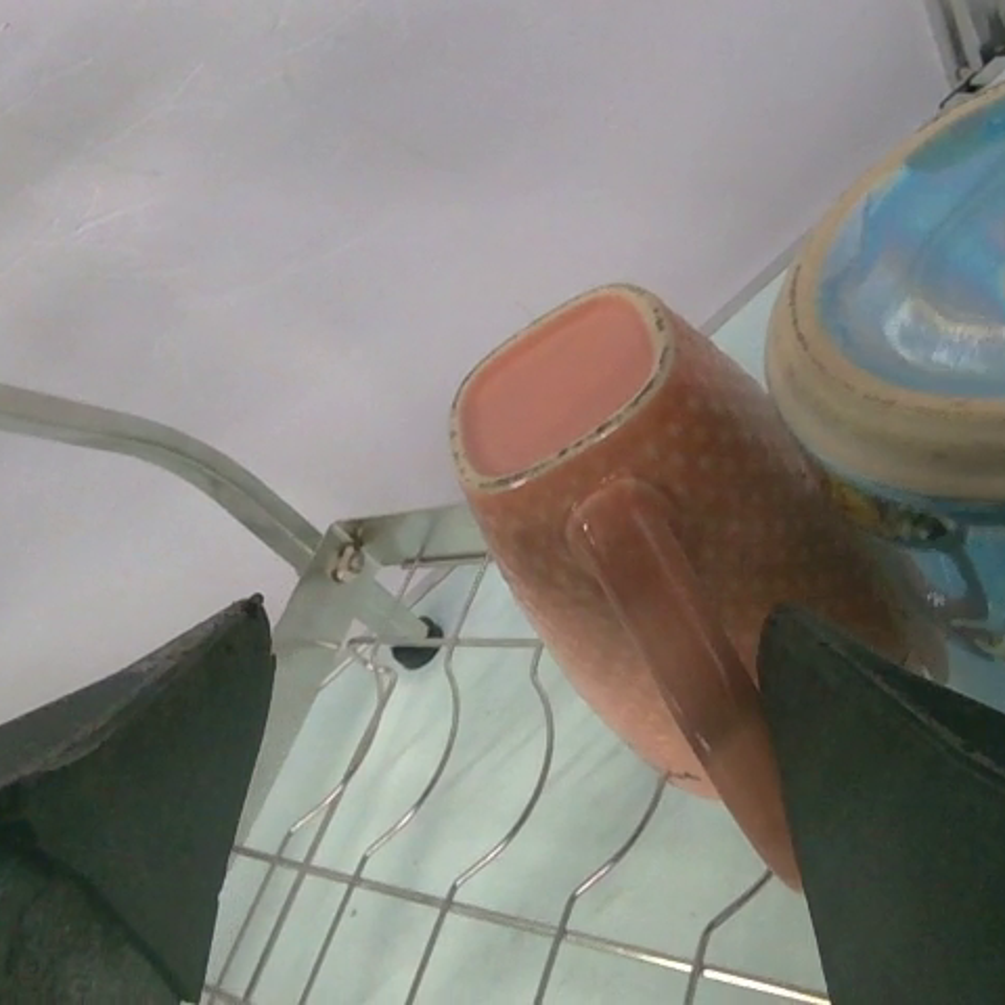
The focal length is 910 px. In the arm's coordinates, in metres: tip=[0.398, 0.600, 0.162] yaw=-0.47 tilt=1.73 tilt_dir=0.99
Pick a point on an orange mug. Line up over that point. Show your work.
Orange mug: at (643, 482)
Spot straight below the gripper: (596, 689)
Gap right in the image ≈ 0.026 m
Gap up in the image ≈ 0.012 m
Image right, in the arm's axes = (cos(yaw), sin(yaw)) = (cos(-0.47), sin(-0.47)) = (0.892, -0.453)
Image up, in the arm's axes = (-sin(yaw), cos(yaw)) = (0.453, 0.892)
Move = gap right × image right + gap up × image up = 0.026 × (0.892, -0.453) + 0.012 × (0.453, 0.892) = (0.029, -0.001) m
New position = tip + move = (0.398, 0.600) + (0.029, -0.001) = (0.427, 0.599) m
Length of the move = √(0.029² + (-0.001)²) = 0.029 m
Lined up already (within 0.02 m)? 0.029 ≥ 0.02, so no
